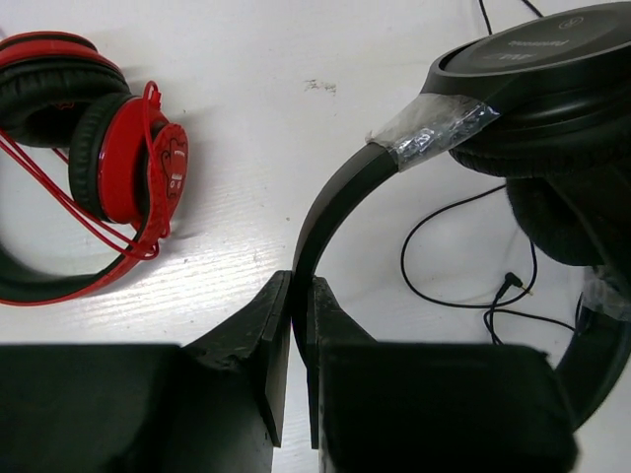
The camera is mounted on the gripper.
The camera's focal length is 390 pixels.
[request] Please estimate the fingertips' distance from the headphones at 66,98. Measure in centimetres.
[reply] Approximately 20.2 cm
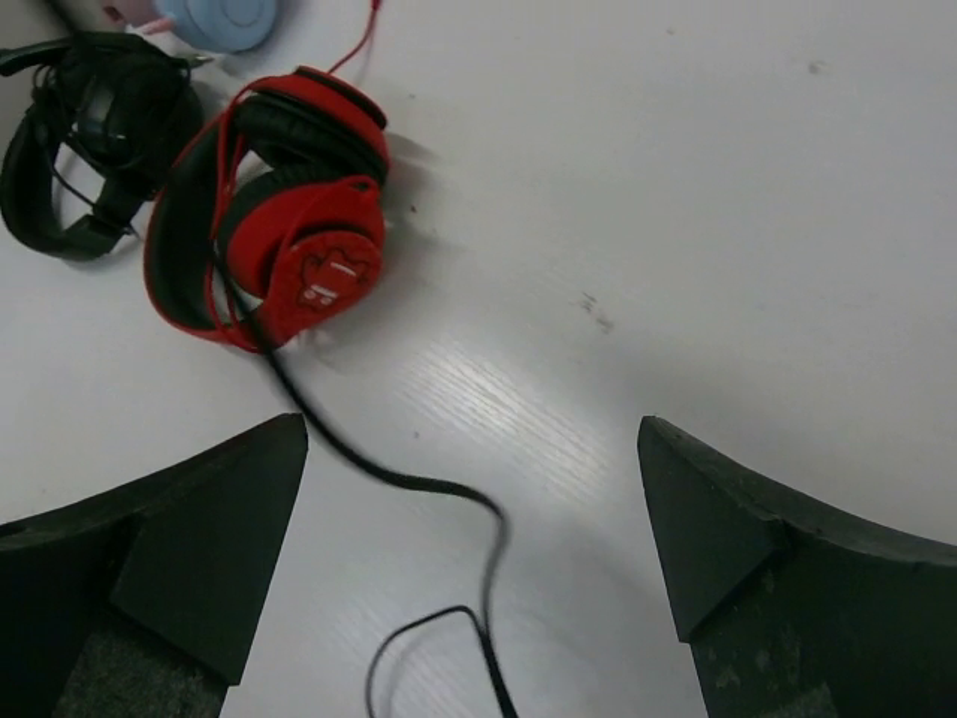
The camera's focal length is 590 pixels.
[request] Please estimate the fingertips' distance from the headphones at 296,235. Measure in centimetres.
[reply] Approximately 18.2 cm
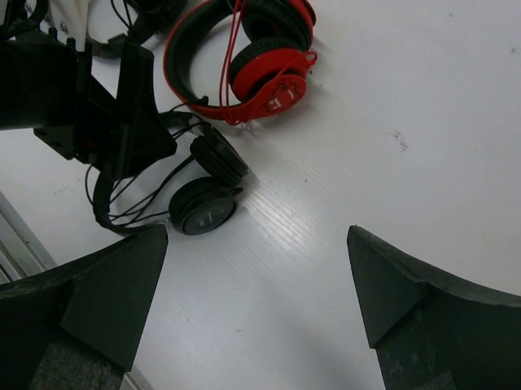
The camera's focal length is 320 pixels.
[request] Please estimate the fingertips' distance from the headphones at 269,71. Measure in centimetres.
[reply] Approximately 21.6 cm
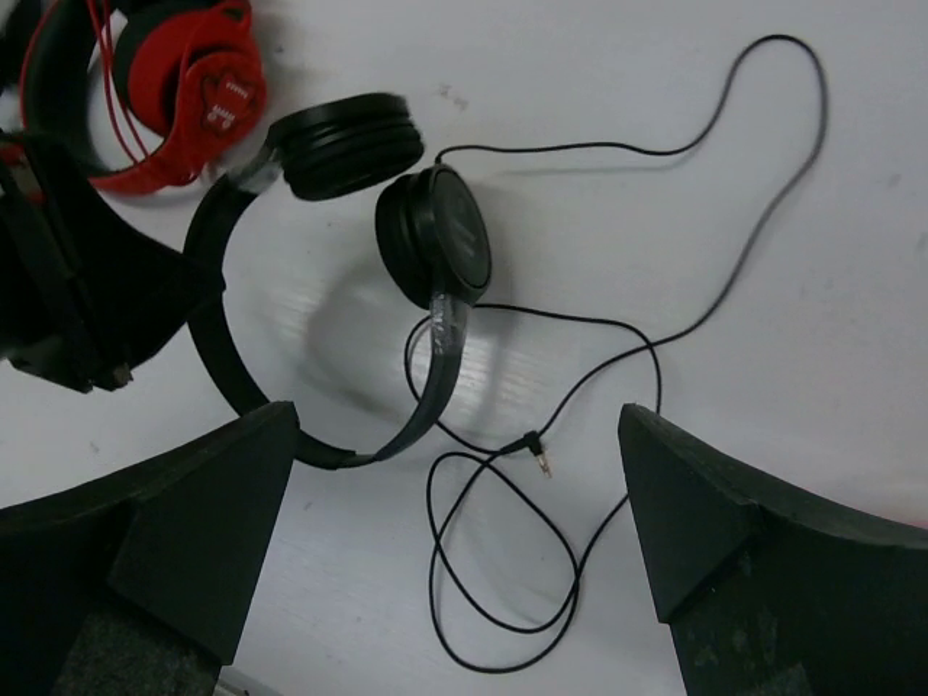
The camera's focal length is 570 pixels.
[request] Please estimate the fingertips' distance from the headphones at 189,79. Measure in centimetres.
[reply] Approximately 29.2 cm
